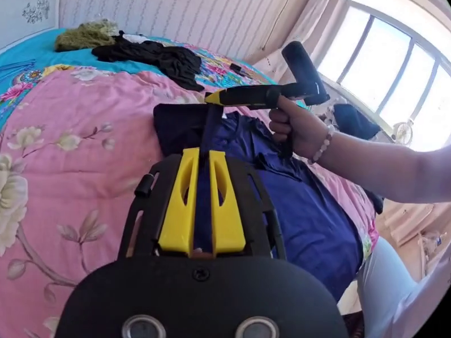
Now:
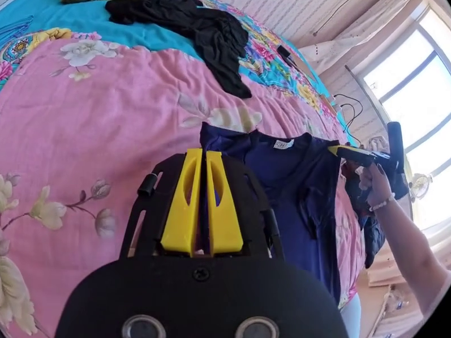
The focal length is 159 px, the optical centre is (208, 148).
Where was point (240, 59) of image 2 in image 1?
[196, 75]
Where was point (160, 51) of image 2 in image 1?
[137, 73]
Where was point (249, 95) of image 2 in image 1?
[204, 90]
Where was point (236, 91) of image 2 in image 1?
[193, 88]
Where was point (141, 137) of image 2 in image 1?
[132, 106]
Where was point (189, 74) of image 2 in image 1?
[158, 81]
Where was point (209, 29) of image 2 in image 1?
[169, 58]
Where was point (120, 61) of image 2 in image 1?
[113, 78]
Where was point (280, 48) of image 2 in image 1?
[232, 65]
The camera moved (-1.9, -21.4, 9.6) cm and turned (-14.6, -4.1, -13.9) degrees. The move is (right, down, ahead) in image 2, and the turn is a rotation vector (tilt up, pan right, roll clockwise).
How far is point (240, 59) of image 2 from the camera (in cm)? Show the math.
Same point in image 1: (196, 75)
Lens distortion: too large to triangulate
Depth ≈ 57.0 cm
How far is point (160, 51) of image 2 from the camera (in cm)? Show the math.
Same point in image 1: (137, 73)
Lens distortion: too large to triangulate
Depth ≈ 35.4 cm
